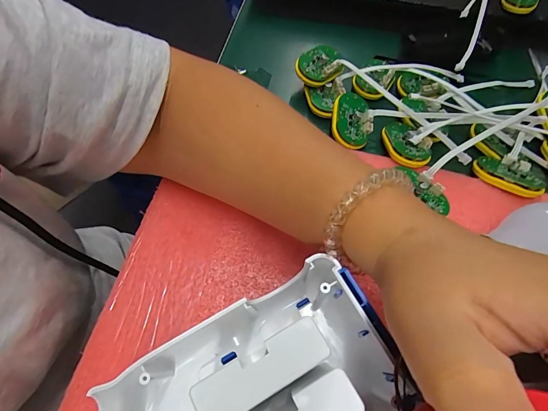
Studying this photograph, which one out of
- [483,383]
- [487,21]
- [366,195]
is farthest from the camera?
[487,21]

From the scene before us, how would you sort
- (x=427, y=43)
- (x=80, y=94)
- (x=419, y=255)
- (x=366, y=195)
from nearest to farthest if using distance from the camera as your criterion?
(x=419, y=255), (x=366, y=195), (x=80, y=94), (x=427, y=43)

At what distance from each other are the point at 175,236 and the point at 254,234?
0.06 m

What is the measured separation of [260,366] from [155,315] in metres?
0.10

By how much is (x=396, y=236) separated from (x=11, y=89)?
0.636ft

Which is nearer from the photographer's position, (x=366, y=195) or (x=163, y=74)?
(x=366, y=195)

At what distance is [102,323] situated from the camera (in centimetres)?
20.6

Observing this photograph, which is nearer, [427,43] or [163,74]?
[163,74]

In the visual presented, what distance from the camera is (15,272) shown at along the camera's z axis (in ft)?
0.58

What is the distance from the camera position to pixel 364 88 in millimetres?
326

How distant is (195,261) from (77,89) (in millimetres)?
122

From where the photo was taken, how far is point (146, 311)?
0.21 m

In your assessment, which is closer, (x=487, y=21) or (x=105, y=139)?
(x=105, y=139)

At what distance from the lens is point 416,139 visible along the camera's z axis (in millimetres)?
279

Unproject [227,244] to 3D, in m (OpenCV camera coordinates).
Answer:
(-0.032, 0.027, 0.236)

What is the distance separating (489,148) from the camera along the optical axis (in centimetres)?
29.2

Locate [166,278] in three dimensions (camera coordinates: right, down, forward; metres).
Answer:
(-0.070, 0.048, 0.221)

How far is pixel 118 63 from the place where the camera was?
0.19 m

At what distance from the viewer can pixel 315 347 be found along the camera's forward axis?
142 mm

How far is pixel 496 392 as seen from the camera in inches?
2.96

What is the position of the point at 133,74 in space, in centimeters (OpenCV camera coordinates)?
(-8.1, -7.5, 19.5)

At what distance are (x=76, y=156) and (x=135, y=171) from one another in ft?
0.16

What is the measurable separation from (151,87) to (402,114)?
20.6cm
